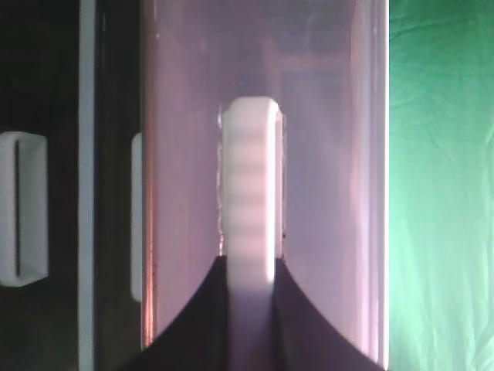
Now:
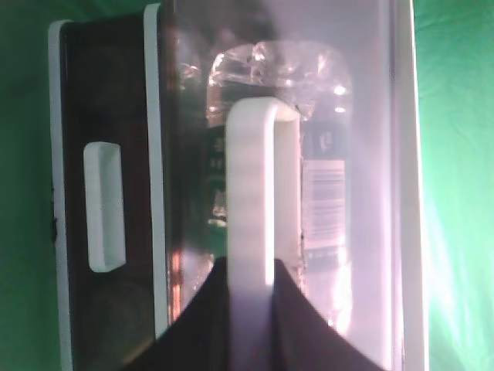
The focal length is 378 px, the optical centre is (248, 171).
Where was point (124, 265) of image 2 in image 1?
[45, 278]
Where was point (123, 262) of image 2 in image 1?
[45, 274]
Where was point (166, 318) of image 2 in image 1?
[88, 344]
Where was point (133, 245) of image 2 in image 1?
[56, 255]
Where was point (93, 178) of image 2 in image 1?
[7, 175]
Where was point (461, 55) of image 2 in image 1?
[442, 62]
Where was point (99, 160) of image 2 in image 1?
[15, 153]
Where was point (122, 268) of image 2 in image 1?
[42, 281]
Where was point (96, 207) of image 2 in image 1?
[7, 209]
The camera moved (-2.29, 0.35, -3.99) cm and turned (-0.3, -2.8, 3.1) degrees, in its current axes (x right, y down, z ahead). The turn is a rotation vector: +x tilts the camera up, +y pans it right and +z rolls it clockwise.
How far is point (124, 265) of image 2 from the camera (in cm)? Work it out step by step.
Same point in image 1: (45, 278)
Lens distortion: small
Without the rotation = (45, 278) rotated by (0.3, 2.8, -3.1) degrees = (74, 283)
Disparity in x = 74 - 124 = -50 px
Pixels from centre = 74 - 248 = -174 px
Depth = (focal length * move right - pixels from centre * move ahead) / disparity = (378 * (-2.29) - (-174) * (-3.99)) / (-50) = (-865.62 - 694.26) / (-50) = -1559.88 / (-50) = 31.2 cm
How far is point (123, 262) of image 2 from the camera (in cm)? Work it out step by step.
Same point in image 1: (45, 274)
Lens distortion: small
Without the rotation = (45, 274) rotated by (0.3, 2.8, -3.1) degrees = (74, 279)
Disparity in x = 74 - 123 = -49 px
Pixels from centre = 74 - 248 = -174 px
Depth = (focal length * move right - pixels from centre * move ahead) / disparity = (378 * (-2.29) - (-174) * (-3.99)) / (-49) = (-865.62 - 694.26) / (-49) = -1559.88 / (-49) = 31.8 cm
